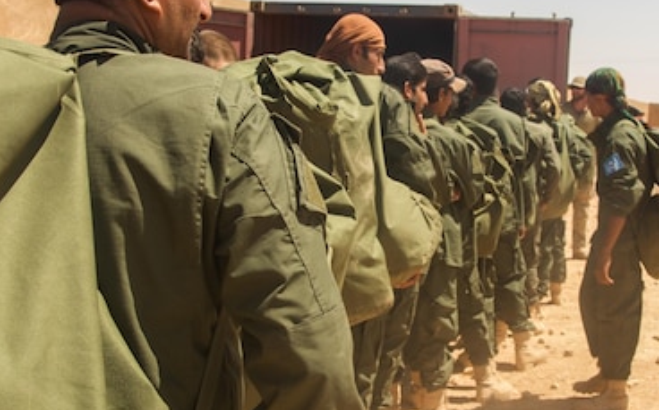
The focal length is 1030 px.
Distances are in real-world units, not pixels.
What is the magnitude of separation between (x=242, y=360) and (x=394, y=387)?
4459 millimetres

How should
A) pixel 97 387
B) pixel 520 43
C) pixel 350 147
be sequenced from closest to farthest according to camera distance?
pixel 97 387 < pixel 350 147 < pixel 520 43

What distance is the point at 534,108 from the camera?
9.85 m

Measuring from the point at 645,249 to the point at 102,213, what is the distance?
4782 millimetres

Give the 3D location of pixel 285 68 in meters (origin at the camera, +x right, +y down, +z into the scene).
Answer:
(-0.13, -0.42, 3.27)

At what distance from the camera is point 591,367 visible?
734 cm

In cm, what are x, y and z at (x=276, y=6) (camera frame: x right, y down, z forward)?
(-58, -223, 1188)

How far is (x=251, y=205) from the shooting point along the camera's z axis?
1.60 meters

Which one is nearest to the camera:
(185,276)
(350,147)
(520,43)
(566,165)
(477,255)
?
(185,276)

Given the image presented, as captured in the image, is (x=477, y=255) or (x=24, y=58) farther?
(x=477, y=255)

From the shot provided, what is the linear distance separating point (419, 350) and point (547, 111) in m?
4.16

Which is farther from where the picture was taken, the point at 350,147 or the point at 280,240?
the point at 350,147

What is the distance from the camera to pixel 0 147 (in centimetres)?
130

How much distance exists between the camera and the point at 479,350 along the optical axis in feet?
21.3

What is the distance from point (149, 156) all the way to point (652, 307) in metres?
8.39

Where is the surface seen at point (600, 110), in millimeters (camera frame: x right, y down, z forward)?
(1554, -544, 5853)

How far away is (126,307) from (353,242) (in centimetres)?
136

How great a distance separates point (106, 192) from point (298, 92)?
1589mm

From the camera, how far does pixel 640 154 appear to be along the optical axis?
18.7 feet

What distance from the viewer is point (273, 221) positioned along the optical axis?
1.61 metres

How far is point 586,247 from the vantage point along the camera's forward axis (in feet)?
43.0

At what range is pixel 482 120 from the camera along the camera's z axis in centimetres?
696

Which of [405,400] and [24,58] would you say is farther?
[405,400]
